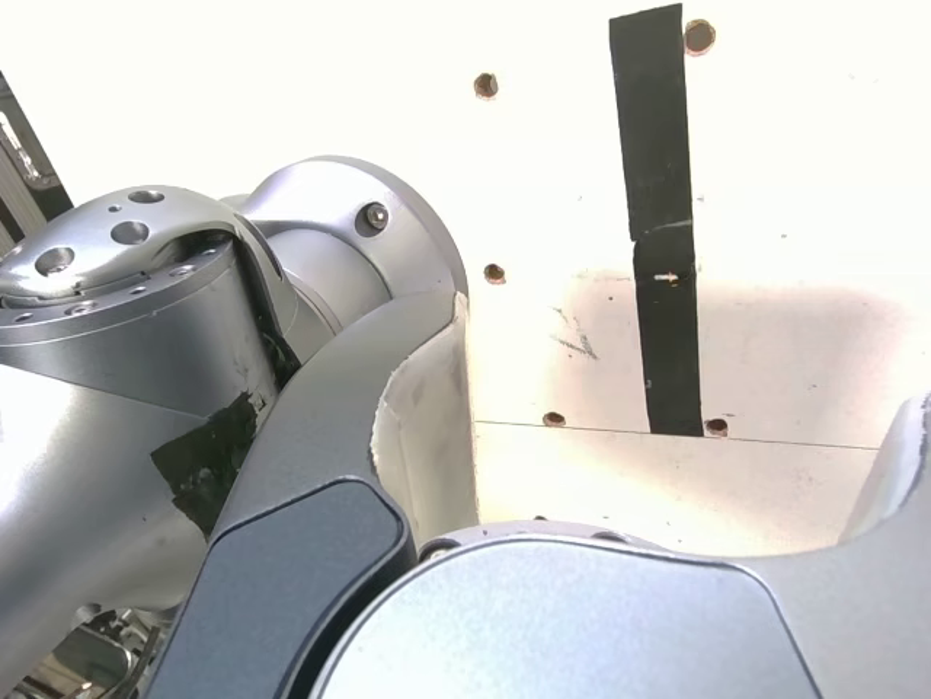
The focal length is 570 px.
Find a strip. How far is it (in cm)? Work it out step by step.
Location: (664, 233)
Edges: (629, 224), (693, 220)
Span in pixels = sqrt((693 - 629)**2 + (224 - 220)**2) = 64 px
True span ~ 2.0 cm
Depth = focal length * true span / span in pixels = 570 * 2.0 / 64 = 17.8 cm
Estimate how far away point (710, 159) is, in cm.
17.0
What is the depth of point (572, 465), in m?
0.25
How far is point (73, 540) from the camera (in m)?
0.12
